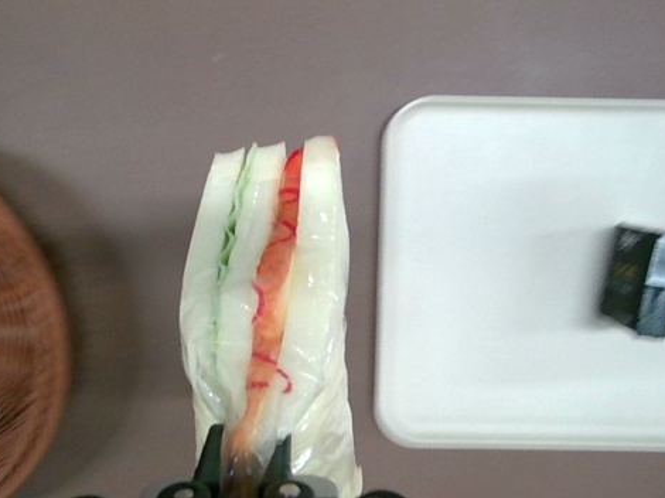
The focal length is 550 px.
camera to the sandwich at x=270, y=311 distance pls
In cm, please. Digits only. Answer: 15.6
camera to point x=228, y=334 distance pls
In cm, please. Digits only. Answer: 15.5
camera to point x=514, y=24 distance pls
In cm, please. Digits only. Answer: 39.4
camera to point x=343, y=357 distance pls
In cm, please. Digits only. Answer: 16.2
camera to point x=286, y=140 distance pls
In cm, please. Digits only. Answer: 40.6
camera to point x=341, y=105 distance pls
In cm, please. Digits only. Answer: 40.3
